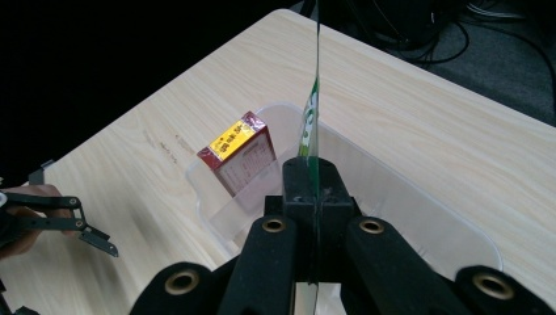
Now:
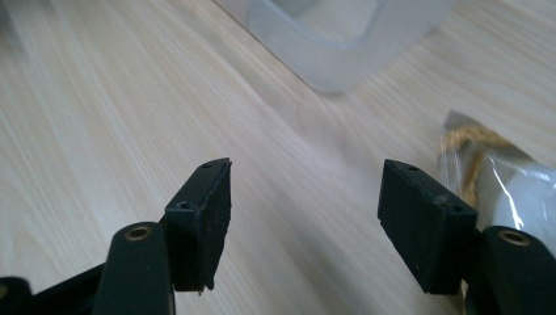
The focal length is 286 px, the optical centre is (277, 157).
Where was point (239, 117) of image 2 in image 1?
out of view
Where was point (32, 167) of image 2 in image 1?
out of view
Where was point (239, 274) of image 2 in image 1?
out of view
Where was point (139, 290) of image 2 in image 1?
on the gripper
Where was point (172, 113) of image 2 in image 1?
out of view
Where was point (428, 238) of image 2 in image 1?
on the gripper
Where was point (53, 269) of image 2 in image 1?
out of view
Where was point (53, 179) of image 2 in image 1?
out of view
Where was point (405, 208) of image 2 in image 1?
on the gripper
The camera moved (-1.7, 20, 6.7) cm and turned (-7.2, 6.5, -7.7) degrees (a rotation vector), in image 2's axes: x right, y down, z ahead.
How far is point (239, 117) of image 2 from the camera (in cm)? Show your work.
Same point in image 1: out of view, so can't triangulate
Estimated depth ≈ 18.9 cm
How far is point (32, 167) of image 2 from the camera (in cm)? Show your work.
Same point in image 1: out of view, so can't triangulate
Estimated depth ≈ 17.8 cm
